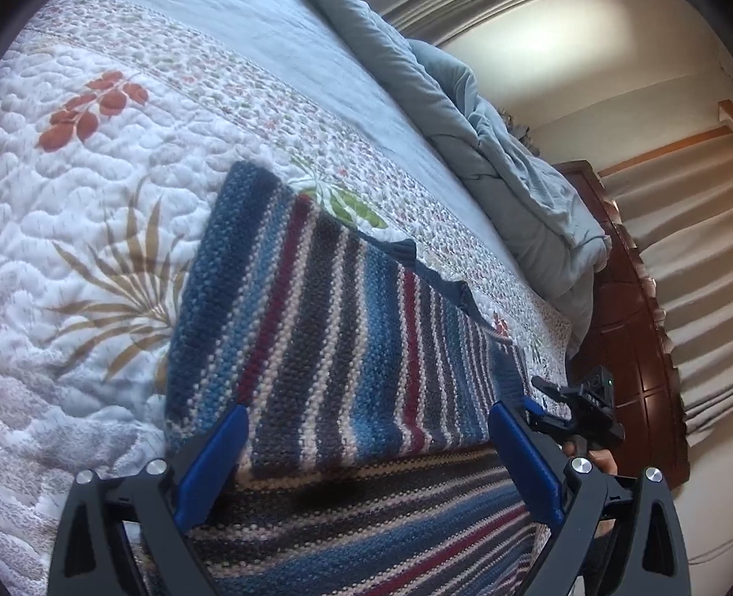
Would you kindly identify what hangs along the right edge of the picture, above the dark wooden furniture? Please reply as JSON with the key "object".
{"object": "curtain"}
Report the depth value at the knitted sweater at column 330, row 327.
16.3 cm
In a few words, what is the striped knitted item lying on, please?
On a floral quilt
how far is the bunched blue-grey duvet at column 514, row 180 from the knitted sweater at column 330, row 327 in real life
75.6 cm
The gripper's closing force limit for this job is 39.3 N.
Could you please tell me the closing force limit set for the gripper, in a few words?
39.3 N
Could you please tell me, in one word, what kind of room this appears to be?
Bedroom
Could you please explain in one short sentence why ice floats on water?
Ice floats because it is less dense than liquid water.
